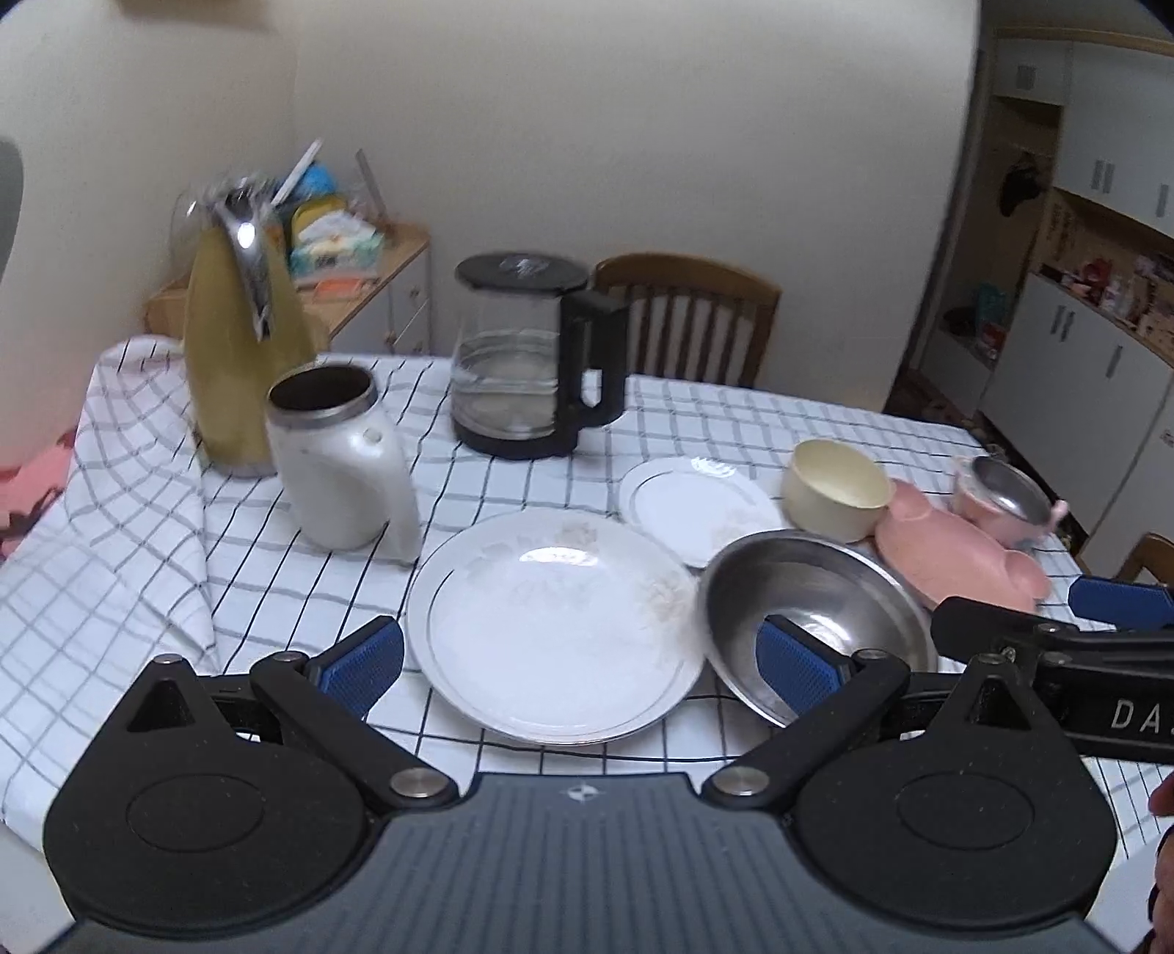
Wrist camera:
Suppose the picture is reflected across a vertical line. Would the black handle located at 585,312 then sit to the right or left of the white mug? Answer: Left
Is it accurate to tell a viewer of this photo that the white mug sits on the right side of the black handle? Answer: No
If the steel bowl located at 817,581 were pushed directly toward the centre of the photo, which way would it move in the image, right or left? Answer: Left
